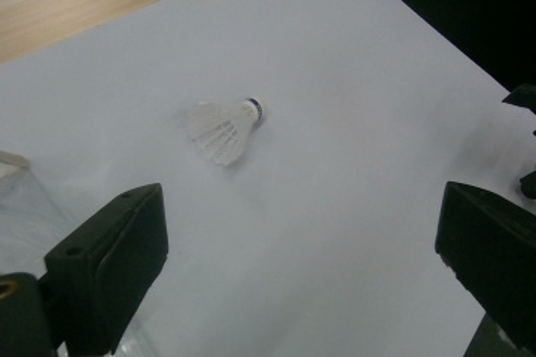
Operator: Before the grasp: does the shuttlecock at (225,127) fit within a 20cm grip aperture? (yes/no)
Robot: yes
Operator: What's the camera depth reading for the shuttlecock at (225,127)? Answer in cm.
Robot: ~33.6cm
